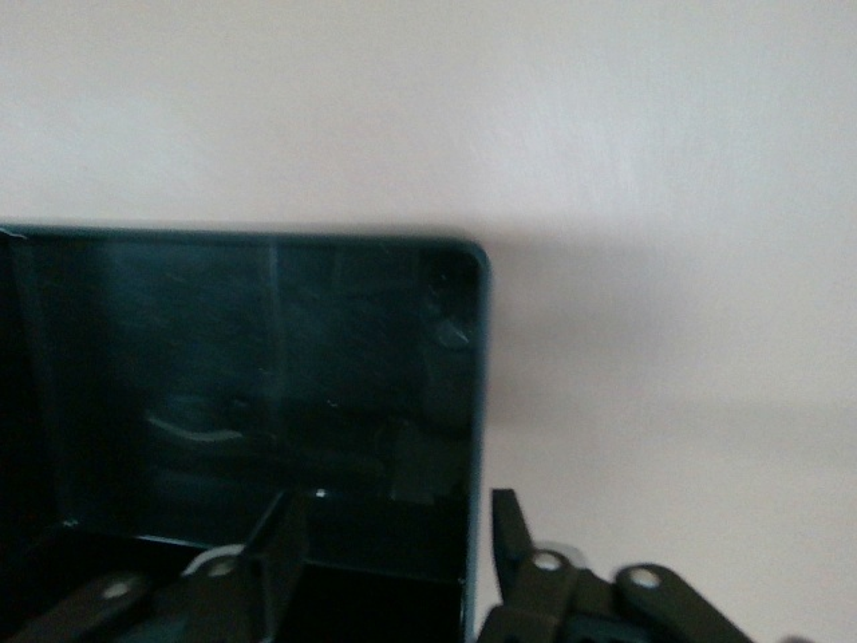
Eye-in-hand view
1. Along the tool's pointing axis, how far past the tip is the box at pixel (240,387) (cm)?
17.5cm
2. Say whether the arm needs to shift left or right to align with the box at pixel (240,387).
left
